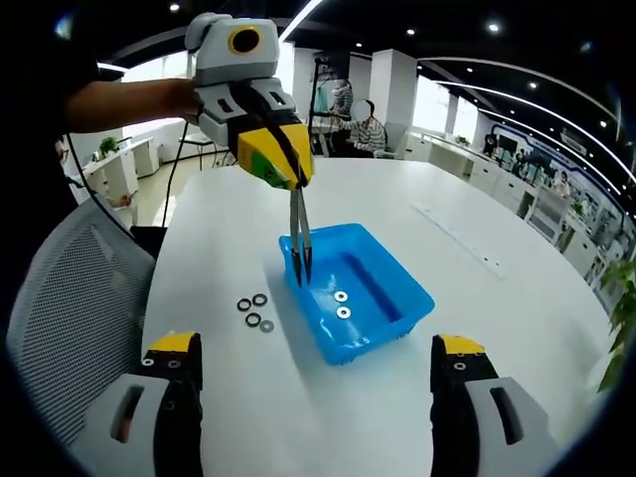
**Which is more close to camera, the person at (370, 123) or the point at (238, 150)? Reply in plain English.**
Closer: the point at (238, 150)

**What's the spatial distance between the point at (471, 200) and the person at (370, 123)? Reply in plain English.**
About 1713 mm.

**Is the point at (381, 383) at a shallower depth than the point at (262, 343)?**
yes

